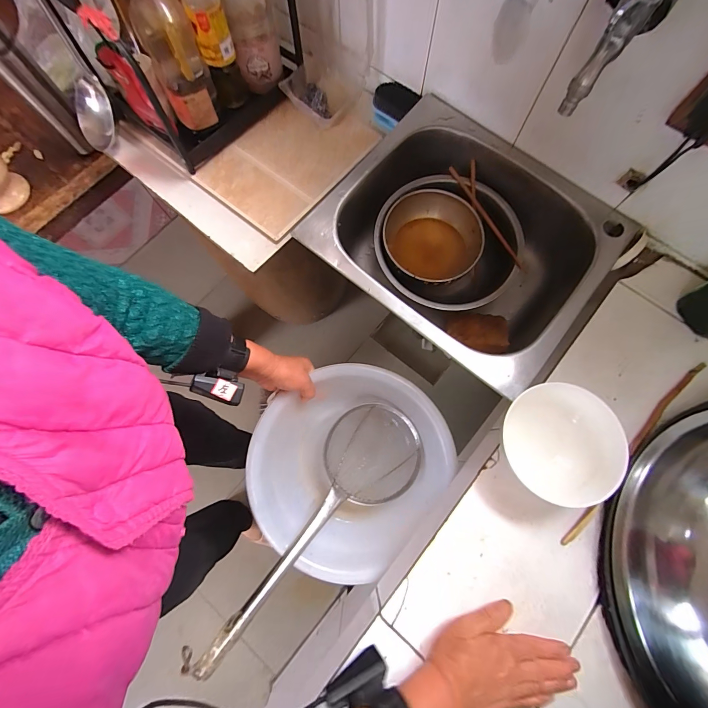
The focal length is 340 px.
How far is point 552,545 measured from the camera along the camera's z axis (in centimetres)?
43.5

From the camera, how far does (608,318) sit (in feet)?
1.72

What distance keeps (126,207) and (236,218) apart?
944 mm

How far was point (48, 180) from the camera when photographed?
2.391ft

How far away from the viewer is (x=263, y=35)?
1.889 ft

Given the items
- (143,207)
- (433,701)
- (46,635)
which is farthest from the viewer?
(143,207)

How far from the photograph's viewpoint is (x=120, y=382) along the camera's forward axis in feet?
0.69

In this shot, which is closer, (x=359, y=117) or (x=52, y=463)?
(x=52, y=463)

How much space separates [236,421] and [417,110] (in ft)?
2.90

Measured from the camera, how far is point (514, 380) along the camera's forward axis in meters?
0.48

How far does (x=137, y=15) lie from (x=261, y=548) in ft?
4.10

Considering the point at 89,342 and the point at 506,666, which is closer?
the point at 89,342

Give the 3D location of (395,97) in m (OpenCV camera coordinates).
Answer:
(0.078, -0.477, 0.629)

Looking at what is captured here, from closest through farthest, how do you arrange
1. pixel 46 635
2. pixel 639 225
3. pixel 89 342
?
pixel 46 635, pixel 89 342, pixel 639 225

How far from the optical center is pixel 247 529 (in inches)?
42.75

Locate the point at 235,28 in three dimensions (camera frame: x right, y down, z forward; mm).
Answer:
(-197, -543, 564)

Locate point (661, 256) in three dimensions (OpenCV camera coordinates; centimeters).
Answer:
(50.5, -16.1, 55.6)

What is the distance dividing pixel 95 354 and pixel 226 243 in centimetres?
42.7

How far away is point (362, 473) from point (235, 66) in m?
0.78

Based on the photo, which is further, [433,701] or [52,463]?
[433,701]

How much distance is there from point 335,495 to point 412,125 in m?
0.67

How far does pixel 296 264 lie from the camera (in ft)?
2.35

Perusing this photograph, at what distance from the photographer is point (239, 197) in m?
0.59
